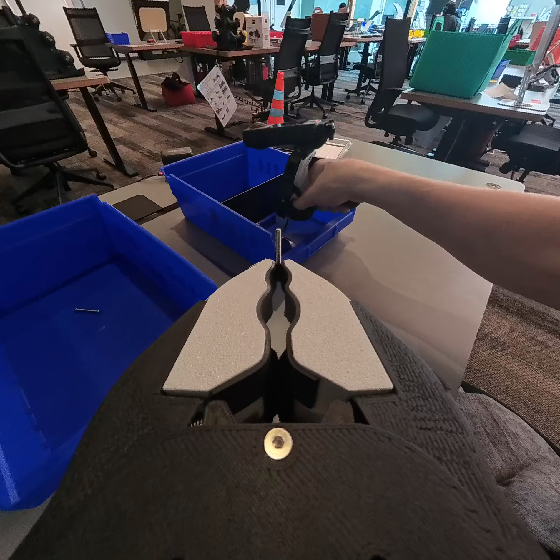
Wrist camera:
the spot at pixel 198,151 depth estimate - 2572 millimeters
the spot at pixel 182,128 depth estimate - 3082 millimeters
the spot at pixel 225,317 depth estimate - 87 millimeters
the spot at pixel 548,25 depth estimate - 1116 millimeters
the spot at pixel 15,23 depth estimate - 1196 millimeters
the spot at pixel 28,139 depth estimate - 1457 millimeters
